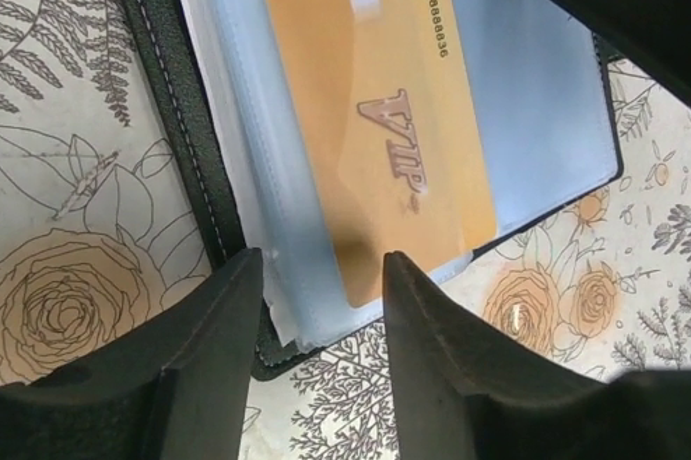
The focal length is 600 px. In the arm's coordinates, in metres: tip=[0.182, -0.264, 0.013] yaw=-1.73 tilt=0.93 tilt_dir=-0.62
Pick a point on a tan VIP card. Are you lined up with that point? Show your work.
Tan VIP card: pixel (378, 112)
Going straight down, the gripper lands at: (321, 263)
Error right in the image: about 0.016 m
Error up in the image: about 0.038 m
Image right, in the arm's axes = (cos(yaw), sin(yaw)) = (cos(-1.73), sin(-1.73)) = (-0.159, -0.987)
Image up, in the arm's axes = (-sin(yaw), cos(yaw)) = (0.987, -0.159)
Move = error right * image right + error up * image up = 0.016 * (-0.159, -0.987) + 0.038 * (0.987, -0.159) = (0.035, -0.022) m
Goal = tip + move = (0.182, -0.264) + (0.035, -0.022) = (0.217, -0.286) m
Length of the move = sqrt(0.035^2 + (-0.022)^2) = 0.041 m
Lined up (within 0.02 m)? 0.041 >= 0.02, so no
